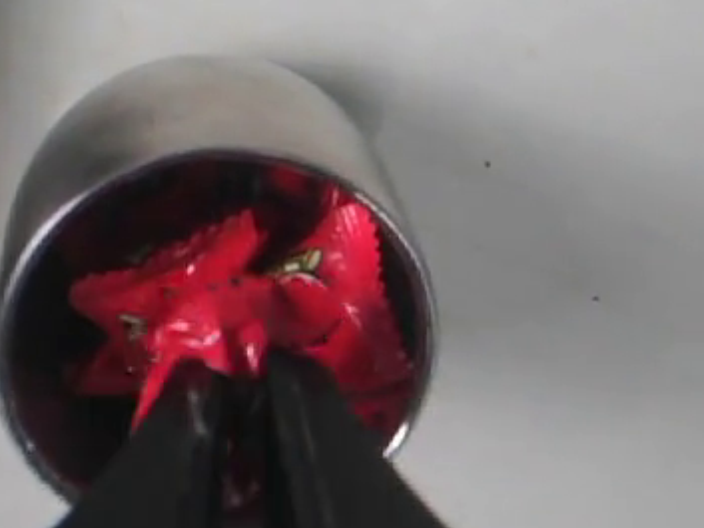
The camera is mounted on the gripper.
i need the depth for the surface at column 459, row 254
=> Looks like 23.5 cm.
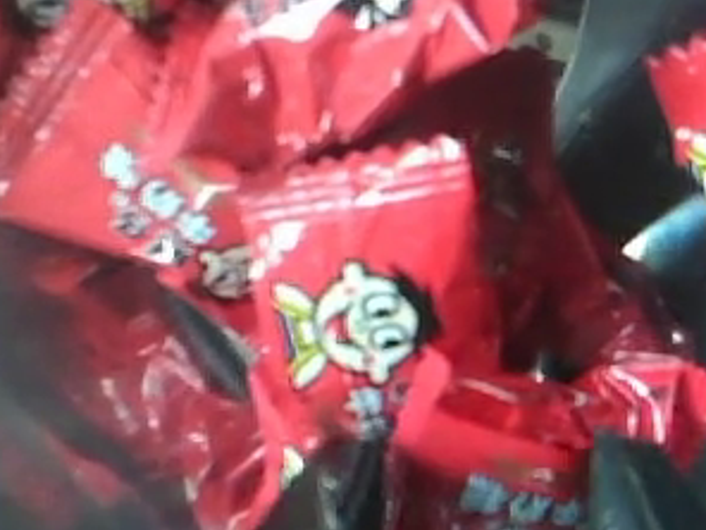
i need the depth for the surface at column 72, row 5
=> Looks like 12.4 cm.
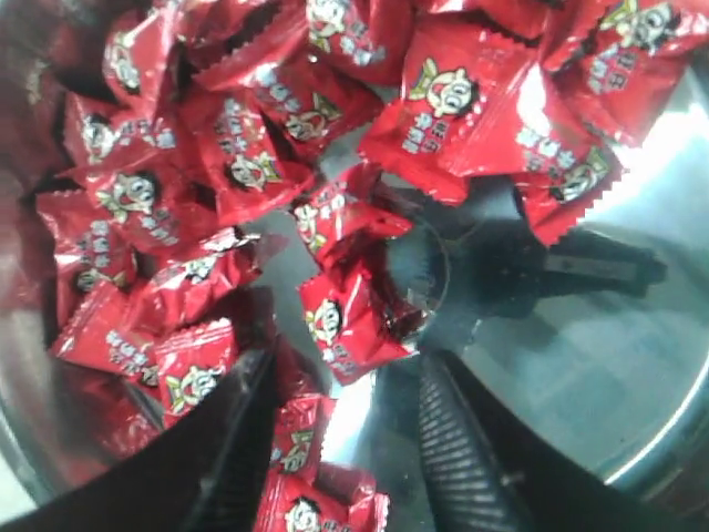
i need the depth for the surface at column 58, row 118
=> Looks like 15.8 cm.
